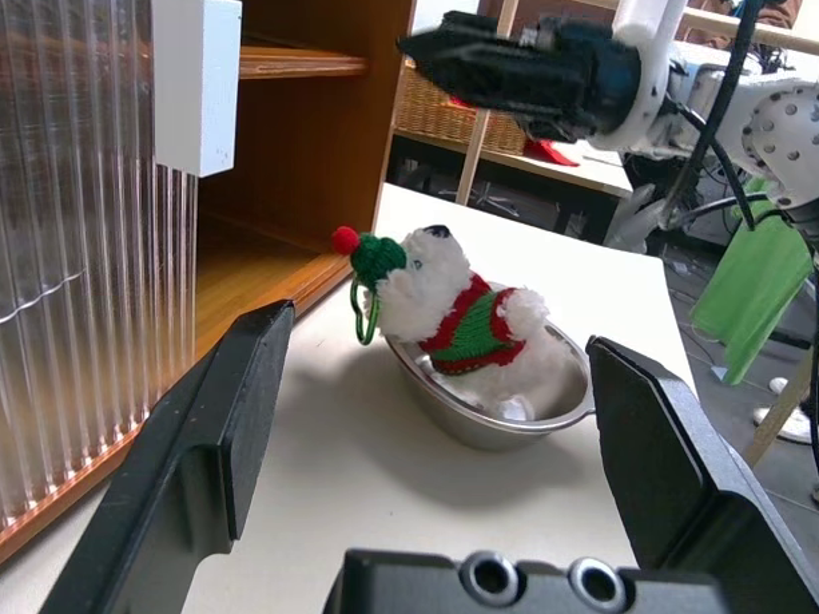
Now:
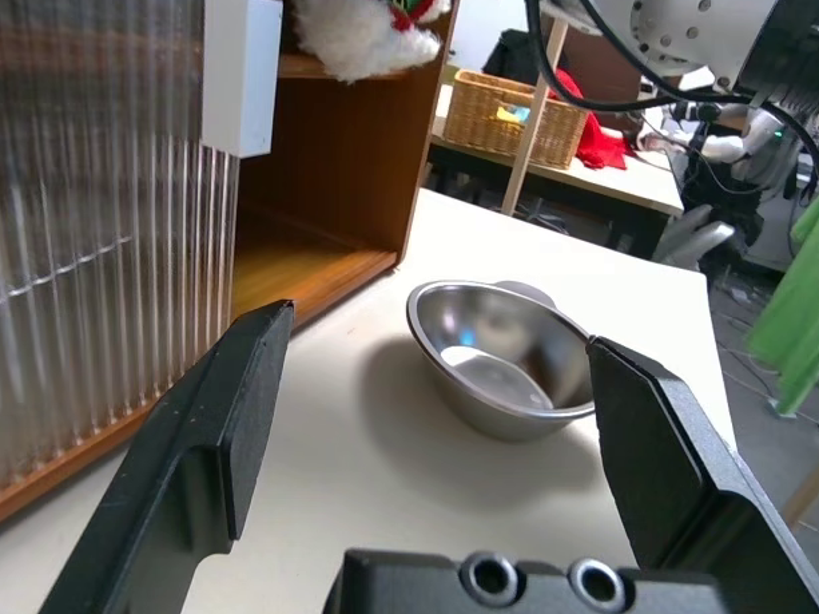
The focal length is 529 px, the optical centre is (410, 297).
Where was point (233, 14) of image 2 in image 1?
[186, 15]
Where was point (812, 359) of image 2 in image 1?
[756, 330]
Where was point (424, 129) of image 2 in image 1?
[386, 126]
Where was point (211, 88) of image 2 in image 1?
[164, 99]
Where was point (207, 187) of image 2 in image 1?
[164, 209]
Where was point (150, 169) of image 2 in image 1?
[98, 194]
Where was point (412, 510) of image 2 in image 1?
[405, 535]
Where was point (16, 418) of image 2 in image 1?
out of view
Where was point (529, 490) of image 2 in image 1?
[521, 500]
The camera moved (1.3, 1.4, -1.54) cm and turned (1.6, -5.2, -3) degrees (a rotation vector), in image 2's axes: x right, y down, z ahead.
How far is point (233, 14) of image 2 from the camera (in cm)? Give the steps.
Match in image 1: (186, 15)
Lens distortion: small
Corrected for the turn = (186, 15) rotated by (-1.6, 5.2, 3) degrees = (257, 33)
Parallax in x = 257 - 233 = 24 px
Pixels from centre = 257 - 410 = -153 px
Depth = (focal length · move right - pixels from centre · move ahead) / parallax = (529 · 1.3 - (-153) · (-1.54)) / 24 = (687.7 - 235.62) / 24 = 452.08 / 24 = 18.8 cm
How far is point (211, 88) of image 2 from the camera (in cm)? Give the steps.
Match in image 1: (164, 99)
Lens distortion: small
Corrected for the turn = (164, 99) rotated by (-1.6, 5.2, 3) degrees = (232, 112)
Parallax in y = 112 - 88 = 24 px
Pixels from centre = 112 - 297 = -185 px
Depth = (focal length · move down - pixels from centre · move ahead) / parallax = (529 · 1.4 - (-185) · (-1.54)) / 24 = (740.6 - 284.9) / 24 = 455.7 / 24 = 19.0 cm
